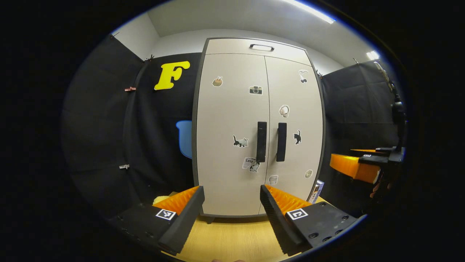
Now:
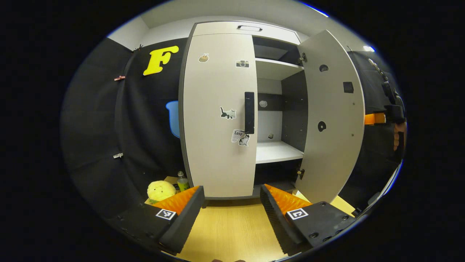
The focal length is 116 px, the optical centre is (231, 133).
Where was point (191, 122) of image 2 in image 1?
[204, 147]
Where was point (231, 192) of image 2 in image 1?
[238, 212]
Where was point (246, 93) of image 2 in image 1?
[259, 123]
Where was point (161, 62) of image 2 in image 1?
[172, 77]
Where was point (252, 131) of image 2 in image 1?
[263, 160]
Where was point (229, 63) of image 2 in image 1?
[243, 89]
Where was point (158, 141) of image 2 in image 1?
[166, 157]
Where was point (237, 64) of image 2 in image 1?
[251, 90]
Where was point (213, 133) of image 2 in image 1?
[225, 159]
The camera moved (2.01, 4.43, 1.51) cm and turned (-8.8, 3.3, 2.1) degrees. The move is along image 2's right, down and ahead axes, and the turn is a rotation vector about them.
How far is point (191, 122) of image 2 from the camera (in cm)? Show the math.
Match in image 1: (204, 147)
Lens distortion: small
Without the rotation = (204, 147) rotated by (8.8, -3.3, -2.1) degrees = (197, 130)
Shift in y = 130 - 122 = 8 px, too small to triangulate
Depth ~ 38.9 cm
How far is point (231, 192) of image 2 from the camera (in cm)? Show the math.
Match in image 1: (238, 212)
Lens distortion: too large to triangulate
Depth ~ 47.0 cm
